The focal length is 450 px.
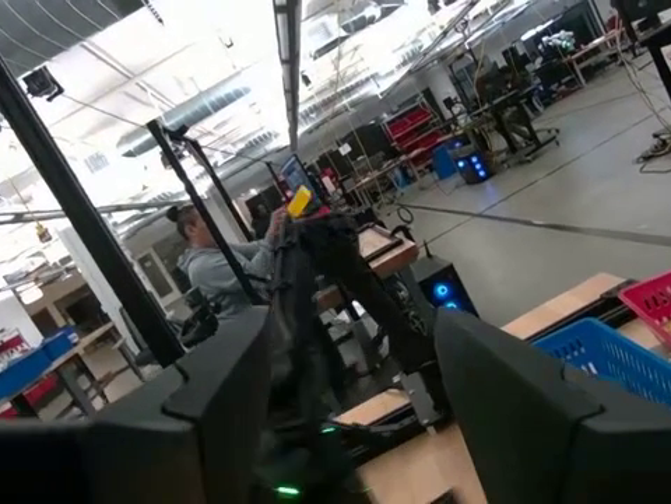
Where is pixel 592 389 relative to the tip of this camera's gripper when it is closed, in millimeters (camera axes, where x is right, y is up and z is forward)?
(31, -2, -42)

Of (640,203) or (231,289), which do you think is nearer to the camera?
(231,289)

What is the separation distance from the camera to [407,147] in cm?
573.4

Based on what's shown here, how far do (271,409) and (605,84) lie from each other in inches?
271.17

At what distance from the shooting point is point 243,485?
0.270 feet

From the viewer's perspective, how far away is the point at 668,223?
2.824 meters

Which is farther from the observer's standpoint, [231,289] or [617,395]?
[231,289]

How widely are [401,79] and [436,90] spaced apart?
471 millimetres

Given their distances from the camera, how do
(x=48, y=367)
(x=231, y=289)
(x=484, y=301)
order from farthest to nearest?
(x=48, y=367)
(x=484, y=301)
(x=231, y=289)

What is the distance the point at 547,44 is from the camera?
5518mm

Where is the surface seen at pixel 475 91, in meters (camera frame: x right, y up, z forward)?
(1.716, 1.964, 5.619)

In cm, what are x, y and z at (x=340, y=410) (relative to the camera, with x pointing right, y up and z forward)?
(2.0, -74.2, 213.4)

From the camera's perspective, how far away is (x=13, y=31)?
2.209m

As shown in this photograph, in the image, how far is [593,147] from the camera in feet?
16.330

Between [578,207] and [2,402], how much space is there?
15.936ft

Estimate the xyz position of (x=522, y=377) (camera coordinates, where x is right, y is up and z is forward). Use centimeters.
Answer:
(2.9, -2.0, 7.2)

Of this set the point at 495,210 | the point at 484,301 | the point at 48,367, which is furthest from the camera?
the point at 495,210

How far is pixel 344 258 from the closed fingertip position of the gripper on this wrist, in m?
0.517

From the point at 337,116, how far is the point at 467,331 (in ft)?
18.373

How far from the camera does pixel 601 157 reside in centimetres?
455.9

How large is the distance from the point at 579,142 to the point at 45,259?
240.85 inches

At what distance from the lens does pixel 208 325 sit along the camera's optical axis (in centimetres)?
208.0

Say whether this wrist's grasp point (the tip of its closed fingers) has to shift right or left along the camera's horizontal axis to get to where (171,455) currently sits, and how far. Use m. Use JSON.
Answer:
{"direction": "left", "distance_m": 0.024}

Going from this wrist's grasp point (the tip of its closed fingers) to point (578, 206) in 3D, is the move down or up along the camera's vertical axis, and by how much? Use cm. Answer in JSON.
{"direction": "up", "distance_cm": 38.9}

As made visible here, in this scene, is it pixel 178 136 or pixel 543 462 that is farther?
pixel 178 136

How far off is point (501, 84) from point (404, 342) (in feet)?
18.810

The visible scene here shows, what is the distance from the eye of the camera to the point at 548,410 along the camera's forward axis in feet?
0.216
